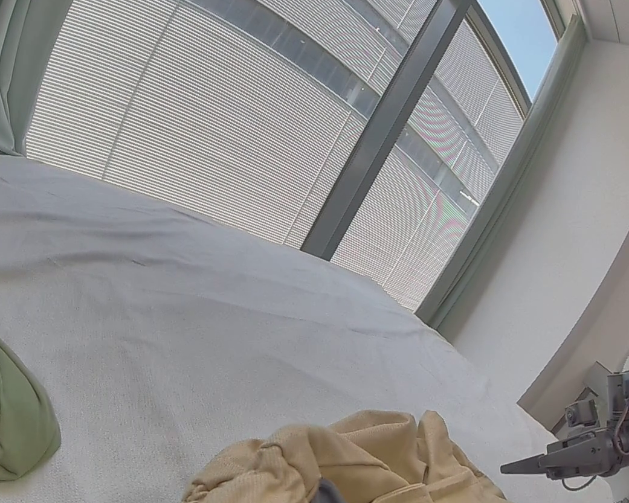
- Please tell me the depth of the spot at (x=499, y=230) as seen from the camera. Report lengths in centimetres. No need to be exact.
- Roughly 197 centimetres from the viewpoint.
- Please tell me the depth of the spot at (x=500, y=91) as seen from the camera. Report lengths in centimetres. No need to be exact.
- Roughly 183 centimetres from the viewpoint.
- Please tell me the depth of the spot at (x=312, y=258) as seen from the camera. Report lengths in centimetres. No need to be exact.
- Roughly 140 centimetres from the viewpoint.
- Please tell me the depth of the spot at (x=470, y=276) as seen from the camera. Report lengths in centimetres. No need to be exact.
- Roughly 195 centimetres from the viewpoint.
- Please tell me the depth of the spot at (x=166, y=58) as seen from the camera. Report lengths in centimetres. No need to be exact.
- Roughly 95 centimetres from the viewpoint.
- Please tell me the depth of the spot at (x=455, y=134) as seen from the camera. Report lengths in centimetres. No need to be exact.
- Roughly 173 centimetres from the viewpoint.
